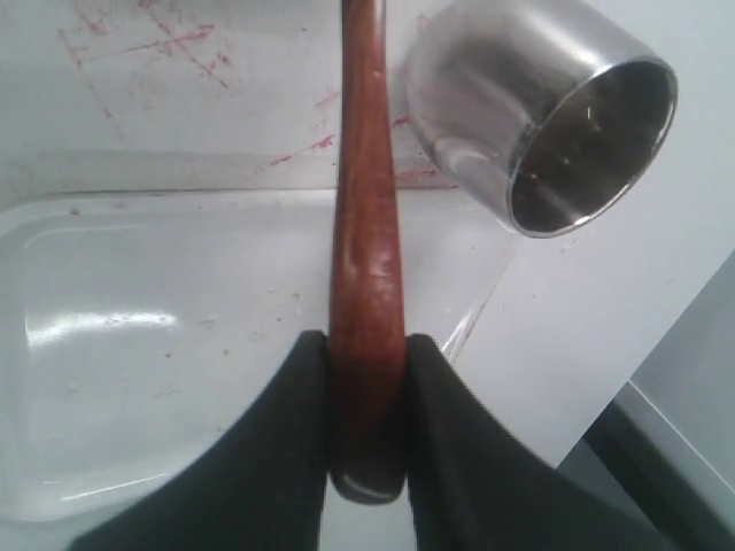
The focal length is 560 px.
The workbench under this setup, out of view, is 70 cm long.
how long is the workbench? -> The workbench is 70 cm long.
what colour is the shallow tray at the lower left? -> The tray is white.
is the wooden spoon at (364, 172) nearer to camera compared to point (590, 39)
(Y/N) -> Y.
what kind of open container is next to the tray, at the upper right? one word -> Cup
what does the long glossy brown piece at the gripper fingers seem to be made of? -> Dark polished wood
